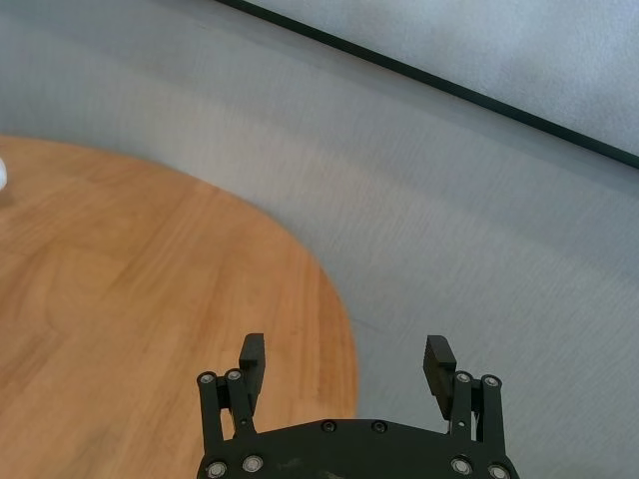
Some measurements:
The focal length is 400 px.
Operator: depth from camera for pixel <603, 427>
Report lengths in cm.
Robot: approximately 58.8 centimeters
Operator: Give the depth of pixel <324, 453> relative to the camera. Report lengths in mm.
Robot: approximately 103 millimeters
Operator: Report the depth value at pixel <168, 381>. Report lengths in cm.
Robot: approximately 28.8 centimeters
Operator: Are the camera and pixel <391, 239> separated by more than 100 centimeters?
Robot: no
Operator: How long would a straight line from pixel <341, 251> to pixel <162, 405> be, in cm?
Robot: approximately 36.0 centimeters
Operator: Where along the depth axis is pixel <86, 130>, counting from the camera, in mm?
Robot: approximately 617 millimeters
